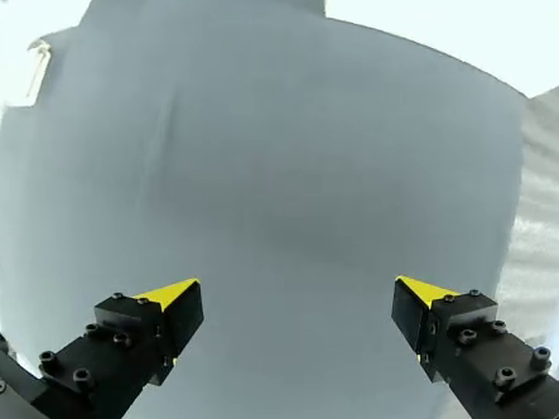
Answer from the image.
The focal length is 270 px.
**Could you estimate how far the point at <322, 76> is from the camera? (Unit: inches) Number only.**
12.4

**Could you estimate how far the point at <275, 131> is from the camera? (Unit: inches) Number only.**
12.8

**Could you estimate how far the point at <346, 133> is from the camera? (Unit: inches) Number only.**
12.4

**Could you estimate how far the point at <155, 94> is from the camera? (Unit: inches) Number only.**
13.5

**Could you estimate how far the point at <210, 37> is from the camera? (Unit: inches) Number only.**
13.1

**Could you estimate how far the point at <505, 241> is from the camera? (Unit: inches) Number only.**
11.4

